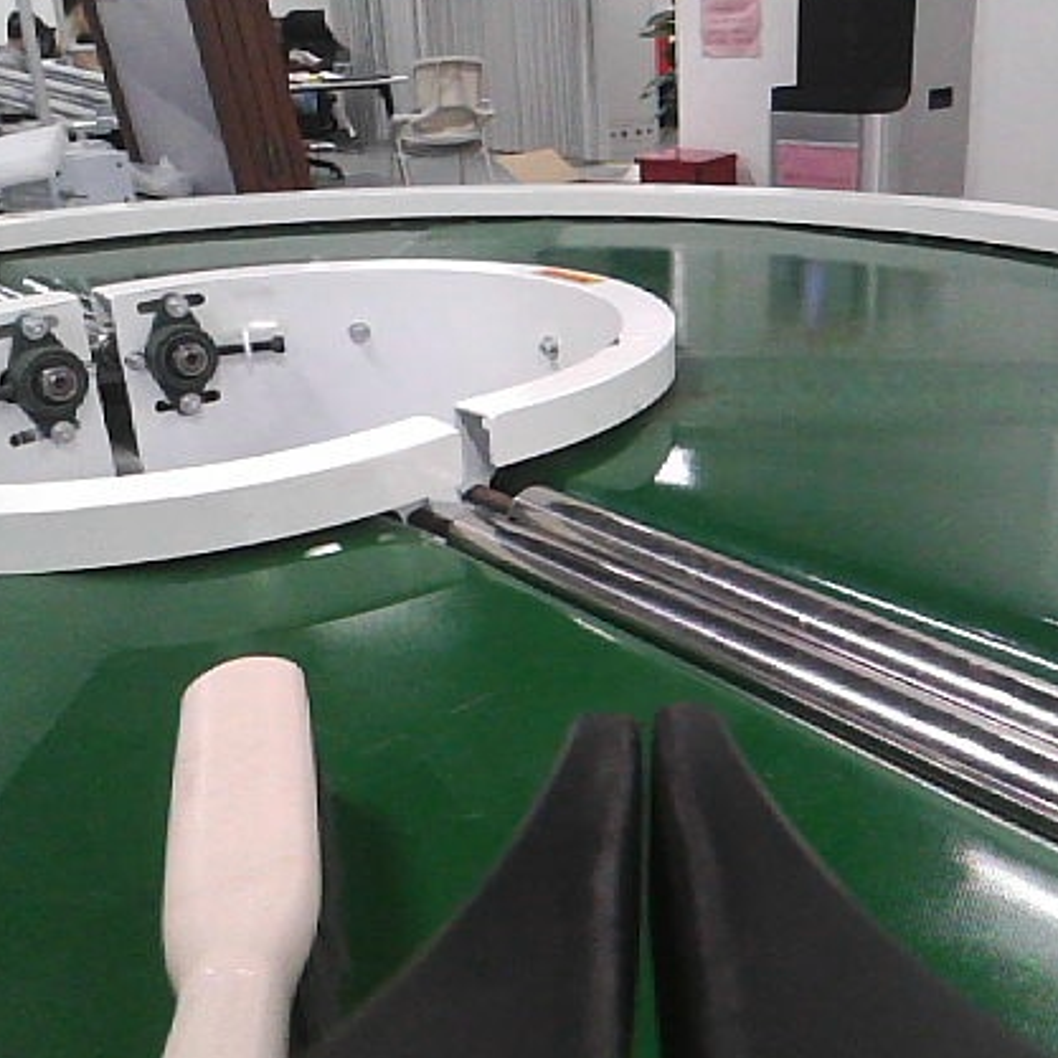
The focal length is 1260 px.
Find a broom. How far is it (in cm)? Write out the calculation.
Location: (239, 871)
Edges: (163, 894), (319, 907)
Size in the image = sqrt((319 - 163)**2 + (907 - 894)**2) = 157 px
Physical size ~ 4.0 cm
Distance = focal length * physical size / size in the image = 1260 * 4.0 / 157 = 32.1 cm
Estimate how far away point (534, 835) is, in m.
0.095
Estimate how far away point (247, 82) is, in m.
1.984
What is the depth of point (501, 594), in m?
0.580
